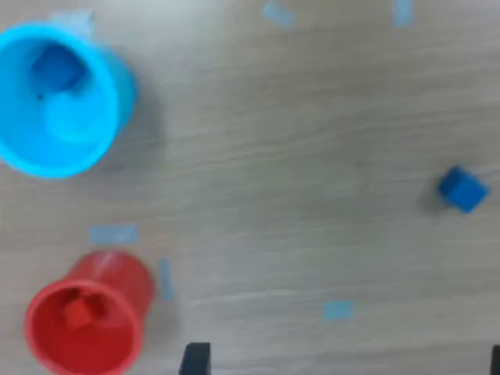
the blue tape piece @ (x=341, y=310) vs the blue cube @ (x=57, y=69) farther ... The blue tape piece.
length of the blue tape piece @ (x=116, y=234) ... 4.3 cm.
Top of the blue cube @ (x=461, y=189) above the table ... 2.6 cm.
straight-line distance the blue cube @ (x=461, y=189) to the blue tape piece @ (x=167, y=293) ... 27.5 cm.
